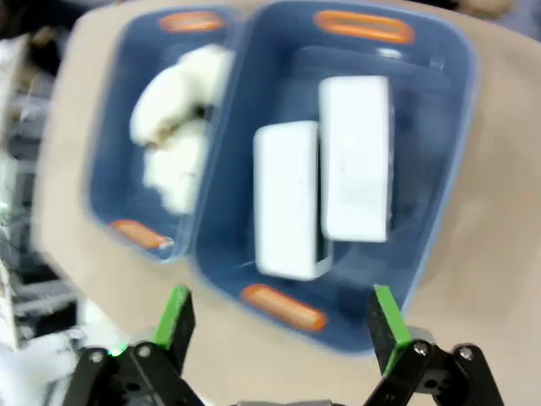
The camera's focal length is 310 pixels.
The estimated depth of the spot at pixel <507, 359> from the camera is 23.3 centimeters.
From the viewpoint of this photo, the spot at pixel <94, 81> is 54.5 centimeters away.
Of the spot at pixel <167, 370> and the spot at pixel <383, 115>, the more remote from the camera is the spot at pixel <383, 115>.
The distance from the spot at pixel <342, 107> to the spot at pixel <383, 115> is 3.4 centimeters.
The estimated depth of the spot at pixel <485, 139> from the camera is 25.6 centimeters.
